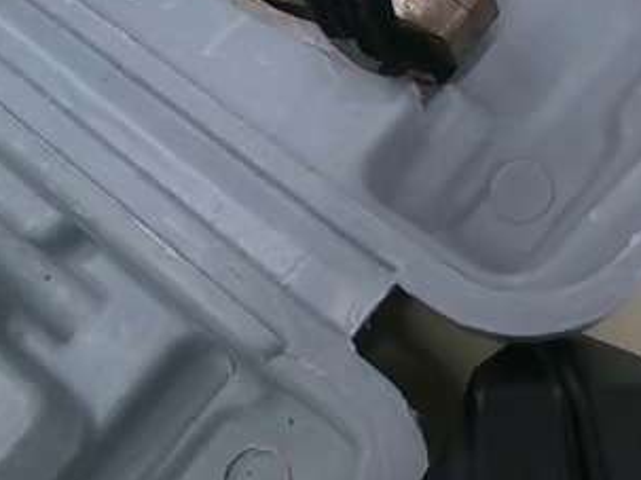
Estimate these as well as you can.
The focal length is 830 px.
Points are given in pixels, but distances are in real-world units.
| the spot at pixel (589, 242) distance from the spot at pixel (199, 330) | 5 centimetres |
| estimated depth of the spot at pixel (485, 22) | 10 centimetres |
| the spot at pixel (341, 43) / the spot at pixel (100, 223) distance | 3 centimetres |
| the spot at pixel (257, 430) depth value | 10 centimetres |
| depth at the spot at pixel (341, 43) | 10 centimetres |
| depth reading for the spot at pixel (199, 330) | 10 centimetres |
